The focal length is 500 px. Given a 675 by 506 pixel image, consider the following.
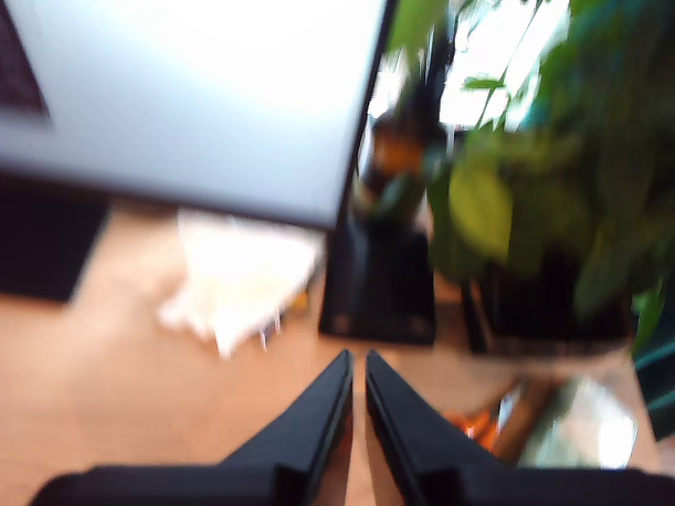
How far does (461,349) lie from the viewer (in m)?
0.414

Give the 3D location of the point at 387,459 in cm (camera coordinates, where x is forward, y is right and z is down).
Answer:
(9.4, 0.9, 3.9)

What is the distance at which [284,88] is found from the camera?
23.6 centimetres

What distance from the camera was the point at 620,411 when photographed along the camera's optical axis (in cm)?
38.5

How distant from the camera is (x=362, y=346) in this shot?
1.324 feet

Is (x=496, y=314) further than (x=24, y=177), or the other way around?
(x=496, y=314)

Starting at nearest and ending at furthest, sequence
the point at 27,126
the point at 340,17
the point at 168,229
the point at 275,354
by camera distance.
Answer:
the point at 340,17 → the point at 27,126 → the point at 275,354 → the point at 168,229

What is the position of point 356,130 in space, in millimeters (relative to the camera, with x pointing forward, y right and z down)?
(251, 9, -61)

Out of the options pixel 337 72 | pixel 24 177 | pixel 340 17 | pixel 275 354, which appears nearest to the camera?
pixel 340 17

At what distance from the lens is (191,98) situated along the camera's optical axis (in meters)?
0.245

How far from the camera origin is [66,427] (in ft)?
1.137

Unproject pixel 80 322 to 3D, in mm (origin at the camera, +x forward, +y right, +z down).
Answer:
(386, -194, 52)

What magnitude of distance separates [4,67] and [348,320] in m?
0.262

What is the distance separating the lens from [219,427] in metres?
0.359

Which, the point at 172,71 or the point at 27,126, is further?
the point at 27,126

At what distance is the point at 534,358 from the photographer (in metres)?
0.415

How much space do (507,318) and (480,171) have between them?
166 mm

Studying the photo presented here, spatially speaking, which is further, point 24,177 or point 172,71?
point 24,177

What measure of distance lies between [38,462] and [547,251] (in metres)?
0.347

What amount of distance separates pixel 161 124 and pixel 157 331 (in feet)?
0.613

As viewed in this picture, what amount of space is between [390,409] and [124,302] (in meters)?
0.350

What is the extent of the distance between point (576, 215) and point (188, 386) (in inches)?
11.15

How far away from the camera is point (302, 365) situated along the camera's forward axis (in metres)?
0.390
